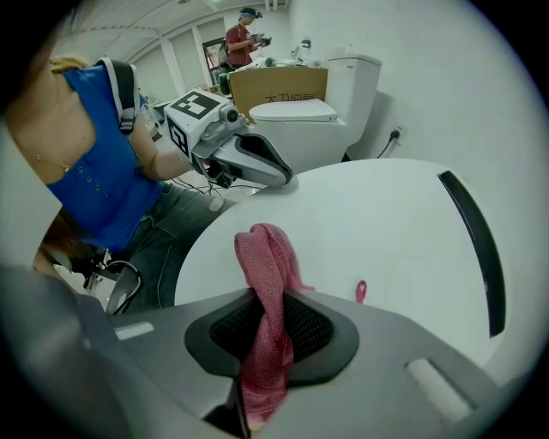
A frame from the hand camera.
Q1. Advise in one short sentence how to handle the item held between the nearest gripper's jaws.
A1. Grip it firmly enough that the soft fabric doesn't slip, and move it slowly so it doesn't snag.

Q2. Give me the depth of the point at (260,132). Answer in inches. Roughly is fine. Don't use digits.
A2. Seven inches.

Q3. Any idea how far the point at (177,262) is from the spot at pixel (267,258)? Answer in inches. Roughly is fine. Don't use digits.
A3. Twelve inches.

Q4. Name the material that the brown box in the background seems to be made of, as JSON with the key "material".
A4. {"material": "cardboard"}

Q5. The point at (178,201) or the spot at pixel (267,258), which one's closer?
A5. The spot at pixel (267,258).

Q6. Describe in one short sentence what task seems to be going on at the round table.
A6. A person seems to be using hand-held grippers to pick up or handle a piece of reddish fabric.

